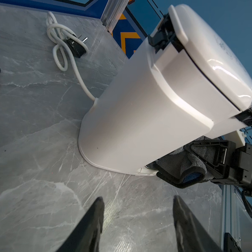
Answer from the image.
What would it take, sideways and vertically, for the arm to point at the white coffee machine at (149, 113) (m)?
=> 0.011 m right; 0.028 m up.
how much further forward from fingertips to the white coffee machine at (149, 113)
Measure in m.
=> Roughly 0.080 m.
